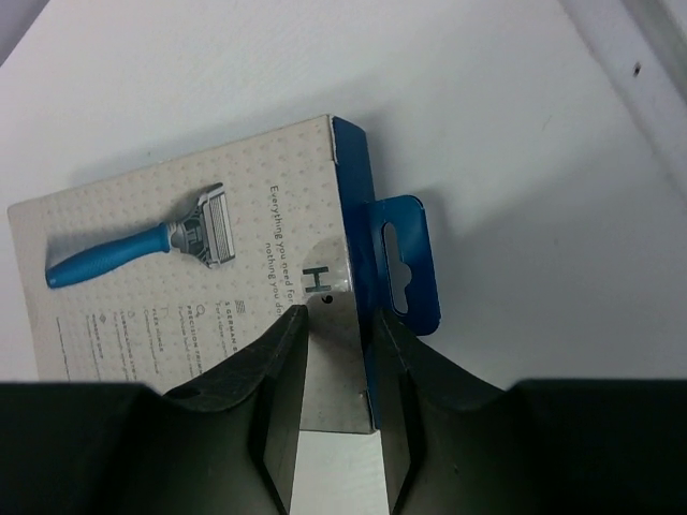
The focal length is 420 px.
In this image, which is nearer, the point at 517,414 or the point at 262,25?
the point at 517,414

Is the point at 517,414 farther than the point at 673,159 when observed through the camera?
No

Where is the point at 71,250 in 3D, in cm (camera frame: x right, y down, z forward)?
(-12.4, -0.3, 19.3)

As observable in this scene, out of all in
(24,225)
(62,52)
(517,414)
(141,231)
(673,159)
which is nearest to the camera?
(517,414)

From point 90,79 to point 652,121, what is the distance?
25.9 centimetres

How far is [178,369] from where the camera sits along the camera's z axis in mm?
174

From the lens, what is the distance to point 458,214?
0.514 ft

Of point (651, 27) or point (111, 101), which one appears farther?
point (111, 101)

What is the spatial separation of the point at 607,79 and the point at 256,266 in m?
0.132

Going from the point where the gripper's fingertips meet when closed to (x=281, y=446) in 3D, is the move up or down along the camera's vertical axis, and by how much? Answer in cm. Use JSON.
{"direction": "down", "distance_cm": 2.3}

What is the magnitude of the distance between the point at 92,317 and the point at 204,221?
0.079 metres

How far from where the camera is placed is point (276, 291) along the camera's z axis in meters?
0.152

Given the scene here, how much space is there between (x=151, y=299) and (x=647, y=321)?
7.17 inches

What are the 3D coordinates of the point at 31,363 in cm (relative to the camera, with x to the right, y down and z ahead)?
(-20.2, 7.0, 27.3)

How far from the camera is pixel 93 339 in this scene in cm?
19.1

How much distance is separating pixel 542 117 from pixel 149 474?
0.151 metres

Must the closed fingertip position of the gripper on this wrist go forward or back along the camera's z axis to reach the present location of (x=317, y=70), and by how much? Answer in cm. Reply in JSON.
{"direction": "forward", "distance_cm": 2.5}

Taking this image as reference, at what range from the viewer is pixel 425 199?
16.1cm

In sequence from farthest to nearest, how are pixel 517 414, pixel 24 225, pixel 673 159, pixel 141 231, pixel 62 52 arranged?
pixel 62 52, pixel 24 225, pixel 141 231, pixel 673 159, pixel 517 414

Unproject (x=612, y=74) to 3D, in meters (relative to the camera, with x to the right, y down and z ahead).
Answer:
(0.087, -0.058, 0.134)

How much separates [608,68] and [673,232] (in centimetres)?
5.6

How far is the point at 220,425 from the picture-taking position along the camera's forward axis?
0.048 m

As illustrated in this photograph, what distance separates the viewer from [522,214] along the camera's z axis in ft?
0.486

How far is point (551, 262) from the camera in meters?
0.146

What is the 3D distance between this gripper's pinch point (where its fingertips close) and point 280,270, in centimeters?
2.3

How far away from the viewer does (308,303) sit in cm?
14.7

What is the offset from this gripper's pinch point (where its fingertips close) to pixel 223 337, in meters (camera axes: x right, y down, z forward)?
(-0.043, 0.013, 0.015)
